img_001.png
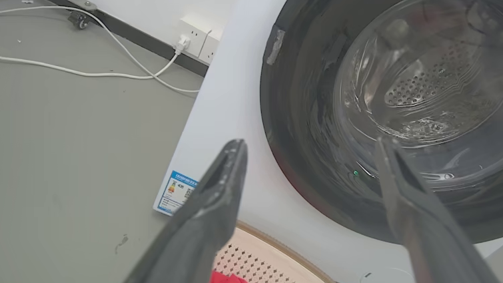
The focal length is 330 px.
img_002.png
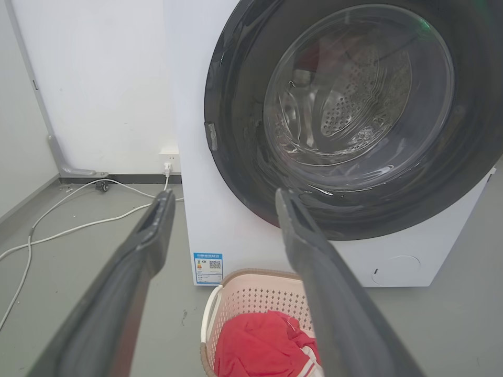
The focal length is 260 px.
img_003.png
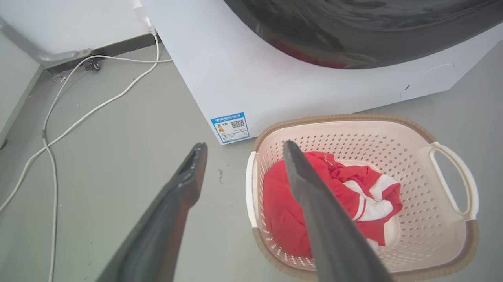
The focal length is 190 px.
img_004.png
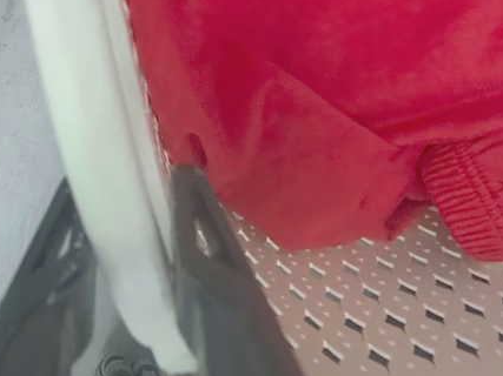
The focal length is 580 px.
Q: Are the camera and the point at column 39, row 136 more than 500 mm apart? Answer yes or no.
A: No
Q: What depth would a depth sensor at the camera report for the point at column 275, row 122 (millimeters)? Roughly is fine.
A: It's 226 mm away.
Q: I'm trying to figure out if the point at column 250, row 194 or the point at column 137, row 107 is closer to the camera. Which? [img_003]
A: The closer one is the point at column 250, row 194.
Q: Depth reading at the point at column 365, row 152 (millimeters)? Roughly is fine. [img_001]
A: Close to 508 mm.
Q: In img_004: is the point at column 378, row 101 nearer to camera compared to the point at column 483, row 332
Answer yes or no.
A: No
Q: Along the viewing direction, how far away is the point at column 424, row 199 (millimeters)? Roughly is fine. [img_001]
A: 71 mm or so.
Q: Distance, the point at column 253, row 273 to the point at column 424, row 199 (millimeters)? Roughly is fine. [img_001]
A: I'd say 599 mm.
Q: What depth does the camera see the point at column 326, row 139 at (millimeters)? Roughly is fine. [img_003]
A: Depth: 413 mm.
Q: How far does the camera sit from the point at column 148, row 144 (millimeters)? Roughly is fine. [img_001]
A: It's 888 mm away.
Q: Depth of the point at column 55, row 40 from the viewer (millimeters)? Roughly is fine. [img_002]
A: Its depth is about 890 mm.
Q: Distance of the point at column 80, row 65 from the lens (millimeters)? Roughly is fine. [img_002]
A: About 938 mm.
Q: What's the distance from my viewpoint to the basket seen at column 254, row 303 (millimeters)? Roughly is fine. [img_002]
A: Depth: 614 mm.
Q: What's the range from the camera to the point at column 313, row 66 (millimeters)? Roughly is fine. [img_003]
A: That's 323 mm.
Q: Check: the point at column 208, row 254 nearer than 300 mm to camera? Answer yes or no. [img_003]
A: No
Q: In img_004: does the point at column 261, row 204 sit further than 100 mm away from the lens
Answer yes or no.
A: Yes
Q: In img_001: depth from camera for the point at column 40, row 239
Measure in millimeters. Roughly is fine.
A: It's 631 mm away.
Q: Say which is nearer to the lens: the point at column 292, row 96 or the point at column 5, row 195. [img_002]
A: The point at column 292, row 96, I think.
